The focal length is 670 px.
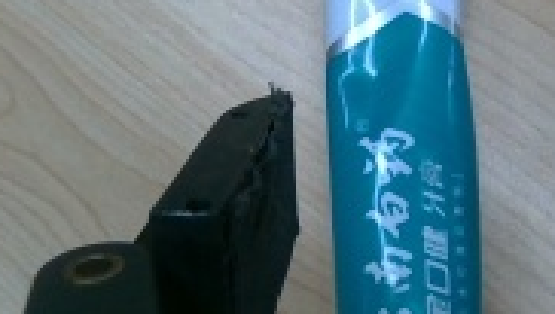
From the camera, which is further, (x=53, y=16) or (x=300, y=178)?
(x=53, y=16)

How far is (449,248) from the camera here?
0.466 ft

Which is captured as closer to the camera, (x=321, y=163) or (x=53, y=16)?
(x=321, y=163)

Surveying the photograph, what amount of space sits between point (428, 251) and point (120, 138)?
0.289ft

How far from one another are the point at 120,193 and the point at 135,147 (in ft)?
0.040

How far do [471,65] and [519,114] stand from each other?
0.060 ft

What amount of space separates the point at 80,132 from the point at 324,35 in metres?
0.069

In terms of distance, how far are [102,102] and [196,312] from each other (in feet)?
0.402

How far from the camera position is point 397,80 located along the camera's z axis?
0.495 feet

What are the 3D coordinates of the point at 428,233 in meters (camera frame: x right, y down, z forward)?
(0.033, 0.017, 0.142)

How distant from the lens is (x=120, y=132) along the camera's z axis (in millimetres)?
185

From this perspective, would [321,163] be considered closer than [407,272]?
No

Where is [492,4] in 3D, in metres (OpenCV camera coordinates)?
(0.058, -0.041, 0.171)

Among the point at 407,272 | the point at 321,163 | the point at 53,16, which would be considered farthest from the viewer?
the point at 53,16

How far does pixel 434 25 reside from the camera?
15.3cm

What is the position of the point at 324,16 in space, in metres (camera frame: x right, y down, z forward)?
(0.013, -0.038, 0.179)

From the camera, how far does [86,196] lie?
183 mm

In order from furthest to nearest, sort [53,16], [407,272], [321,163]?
[53,16] > [321,163] > [407,272]

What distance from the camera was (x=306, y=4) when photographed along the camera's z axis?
0.181m

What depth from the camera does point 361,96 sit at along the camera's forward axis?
0.501 ft

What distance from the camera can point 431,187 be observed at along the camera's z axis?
145 mm

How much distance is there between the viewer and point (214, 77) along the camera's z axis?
18.2 centimetres

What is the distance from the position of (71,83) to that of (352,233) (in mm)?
90
